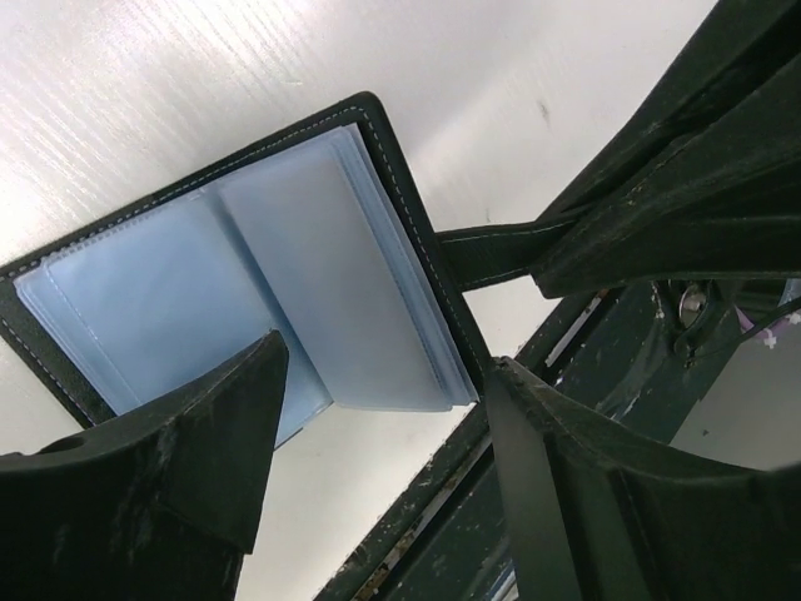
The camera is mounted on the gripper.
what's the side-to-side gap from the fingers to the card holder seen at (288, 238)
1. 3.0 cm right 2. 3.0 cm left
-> 2
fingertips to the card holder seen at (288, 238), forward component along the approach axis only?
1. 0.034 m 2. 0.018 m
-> 1
